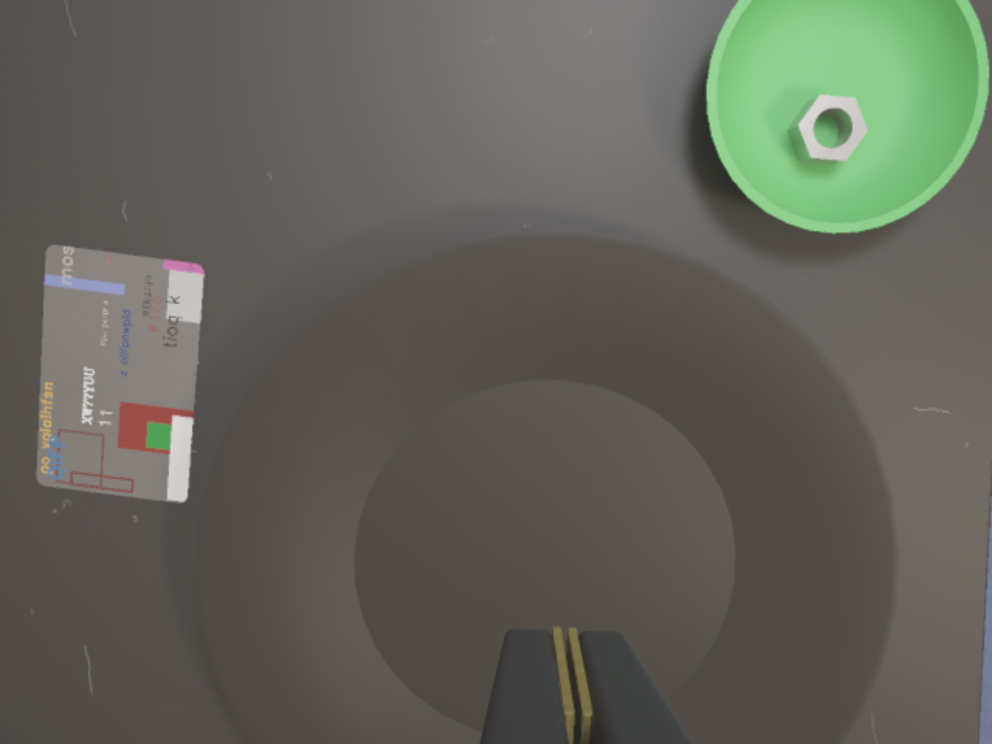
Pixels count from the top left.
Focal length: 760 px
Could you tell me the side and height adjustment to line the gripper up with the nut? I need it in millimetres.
Right: 103 millimetres / up: 90 millimetres.
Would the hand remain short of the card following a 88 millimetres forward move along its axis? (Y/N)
Y.
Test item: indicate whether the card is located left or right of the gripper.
Left.
